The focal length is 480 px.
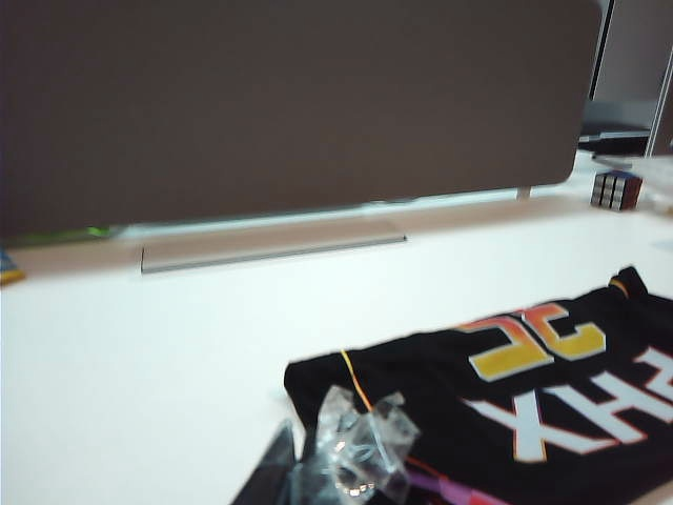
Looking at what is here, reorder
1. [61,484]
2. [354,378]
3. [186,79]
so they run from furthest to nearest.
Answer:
[186,79]
[354,378]
[61,484]

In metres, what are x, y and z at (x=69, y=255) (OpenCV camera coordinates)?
(-0.372, 0.002, 0.648)

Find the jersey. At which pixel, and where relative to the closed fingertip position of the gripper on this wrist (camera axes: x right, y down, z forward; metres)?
(505, 390), offset (0.138, 0.073, 0.292)

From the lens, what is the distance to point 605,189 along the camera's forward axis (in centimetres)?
86.7

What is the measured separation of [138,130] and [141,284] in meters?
0.214

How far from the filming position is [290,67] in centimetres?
66.9

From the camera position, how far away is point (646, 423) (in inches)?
13.79

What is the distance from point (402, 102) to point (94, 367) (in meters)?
0.562

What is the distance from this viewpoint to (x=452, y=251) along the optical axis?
2.214ft

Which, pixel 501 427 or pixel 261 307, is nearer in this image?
pixel 501 427

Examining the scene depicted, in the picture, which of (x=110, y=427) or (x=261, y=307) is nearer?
(x=110, y=427)

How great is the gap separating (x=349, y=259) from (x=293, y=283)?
0.334 feet

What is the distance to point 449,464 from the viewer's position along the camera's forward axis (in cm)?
31.9

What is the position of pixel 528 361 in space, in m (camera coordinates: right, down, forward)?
(0.158, 0.093, 0.413)

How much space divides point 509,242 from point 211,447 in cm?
52.7

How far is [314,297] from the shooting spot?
54.6 cm

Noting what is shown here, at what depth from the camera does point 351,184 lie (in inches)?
30.85

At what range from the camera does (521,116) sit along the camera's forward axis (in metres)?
0.834
